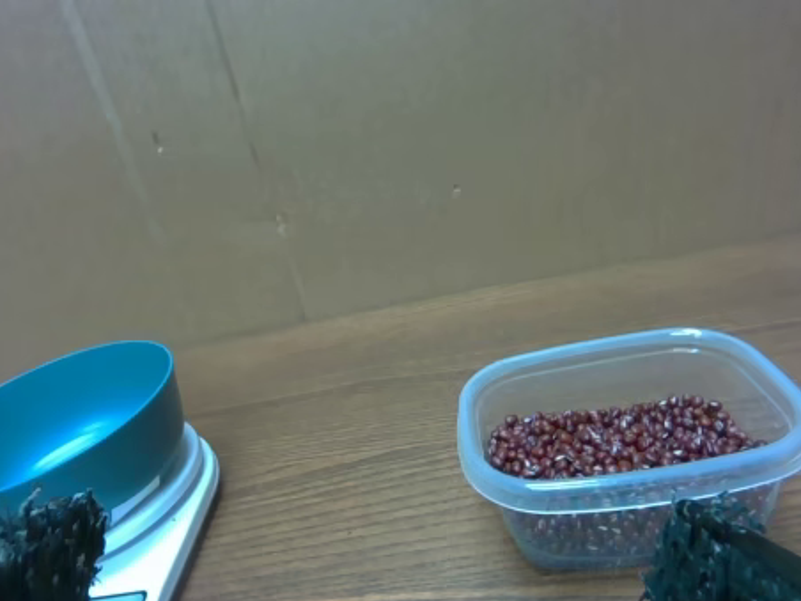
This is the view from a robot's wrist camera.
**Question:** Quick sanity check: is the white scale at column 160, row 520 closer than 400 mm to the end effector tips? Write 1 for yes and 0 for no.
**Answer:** 1

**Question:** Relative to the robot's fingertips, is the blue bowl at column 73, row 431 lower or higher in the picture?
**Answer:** higher

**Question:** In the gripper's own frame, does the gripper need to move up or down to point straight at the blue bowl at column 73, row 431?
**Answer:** down

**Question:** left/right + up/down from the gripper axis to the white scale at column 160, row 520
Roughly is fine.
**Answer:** 141 mm left; 193 mm down

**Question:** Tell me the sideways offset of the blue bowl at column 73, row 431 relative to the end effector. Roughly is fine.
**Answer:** 238 mm left

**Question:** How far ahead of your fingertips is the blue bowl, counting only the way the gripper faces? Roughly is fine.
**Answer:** about 285 mm

